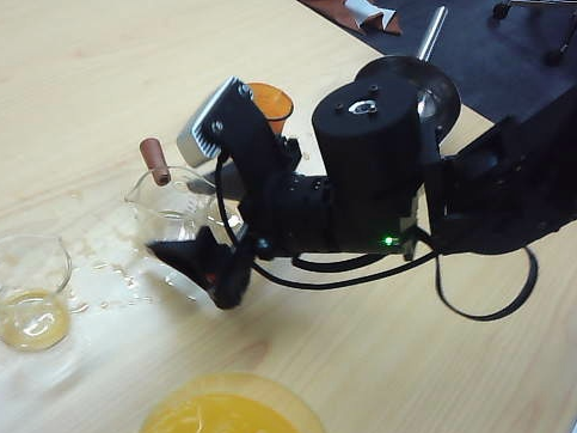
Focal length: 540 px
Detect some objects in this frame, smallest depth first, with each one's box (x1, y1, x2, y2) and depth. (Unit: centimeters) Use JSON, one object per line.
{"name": "brown wooden handle", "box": [140, 138, 171, 185], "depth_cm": 47.1}
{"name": "clear glass beaker", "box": [124, 166, 243, 243], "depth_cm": 48.2}
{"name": "orange cup", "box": [247, 83, 294, 134], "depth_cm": 52.4}
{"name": "black frying pan", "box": [355, 6, 461, 138], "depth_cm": 62.1}

